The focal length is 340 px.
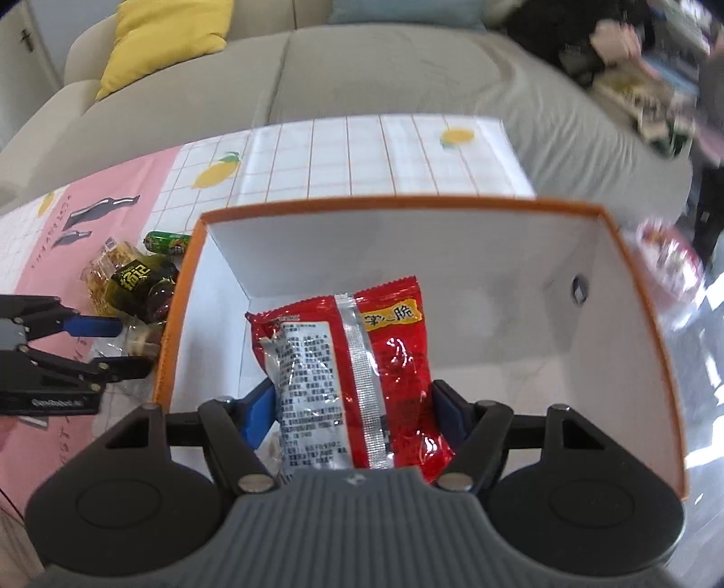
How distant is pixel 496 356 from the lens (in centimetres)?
26.9

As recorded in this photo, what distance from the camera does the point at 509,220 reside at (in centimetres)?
21.6

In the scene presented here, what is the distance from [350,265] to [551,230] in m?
0.159

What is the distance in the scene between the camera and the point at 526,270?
272mm

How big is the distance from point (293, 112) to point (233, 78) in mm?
245

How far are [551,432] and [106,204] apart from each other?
583mm

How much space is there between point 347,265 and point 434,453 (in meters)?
0.175

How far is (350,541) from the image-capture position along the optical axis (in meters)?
0.039

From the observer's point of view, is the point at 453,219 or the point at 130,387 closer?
the point at 453,219

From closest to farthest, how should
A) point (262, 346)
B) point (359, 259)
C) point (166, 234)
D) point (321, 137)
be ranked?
point (262, 346), point (359, 259), point (166, 234), point (321, 137)

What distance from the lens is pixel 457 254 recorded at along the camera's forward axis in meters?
0.251

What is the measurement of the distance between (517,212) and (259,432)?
0.675 feet

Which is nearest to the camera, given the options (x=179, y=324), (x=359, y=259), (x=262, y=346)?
(x=262, y=346)

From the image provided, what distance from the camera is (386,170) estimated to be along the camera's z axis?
1.272 feet

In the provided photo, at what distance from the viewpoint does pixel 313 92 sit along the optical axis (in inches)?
20.03

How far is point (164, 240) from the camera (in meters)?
0.301

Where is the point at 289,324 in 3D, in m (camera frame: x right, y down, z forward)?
(-0.027, 0.008, 0.133)

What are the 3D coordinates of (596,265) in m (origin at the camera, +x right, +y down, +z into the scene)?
(0.186, -0.030, 0.216)

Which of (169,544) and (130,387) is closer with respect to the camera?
(169,544)

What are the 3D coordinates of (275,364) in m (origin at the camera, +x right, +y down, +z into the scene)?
(-0.031, 0.023, 0.126)

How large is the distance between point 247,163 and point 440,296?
0.311 meters

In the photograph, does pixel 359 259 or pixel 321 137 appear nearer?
pixel 359 259

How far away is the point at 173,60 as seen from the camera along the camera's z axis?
25.34 inches
